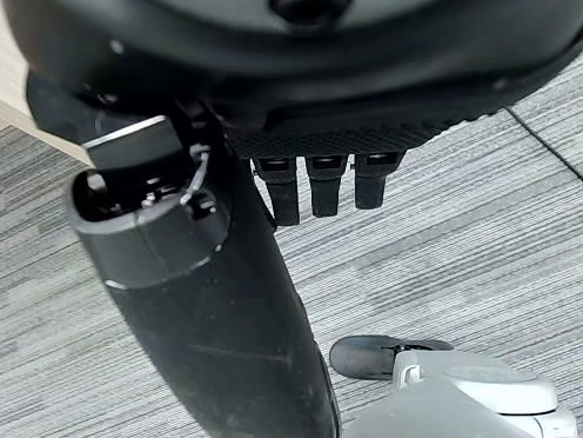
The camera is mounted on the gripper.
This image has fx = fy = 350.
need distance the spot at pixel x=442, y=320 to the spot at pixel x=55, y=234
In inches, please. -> Looks like 30.7 inches.
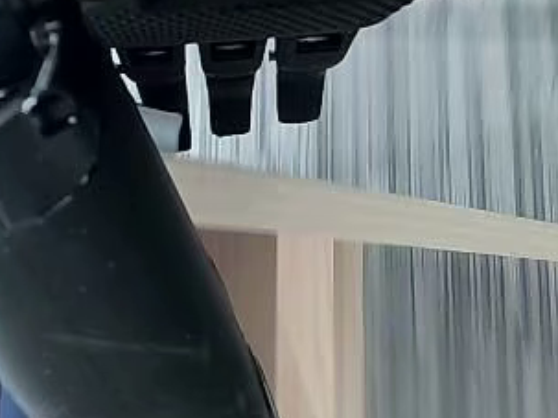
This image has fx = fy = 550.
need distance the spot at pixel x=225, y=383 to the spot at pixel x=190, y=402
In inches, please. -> Looks like 0.2 inches.
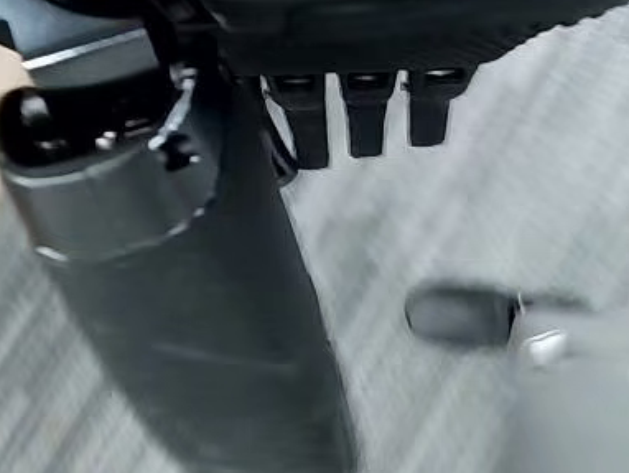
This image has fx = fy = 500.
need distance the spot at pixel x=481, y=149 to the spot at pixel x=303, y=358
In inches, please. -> Looks like 21.1 inches.
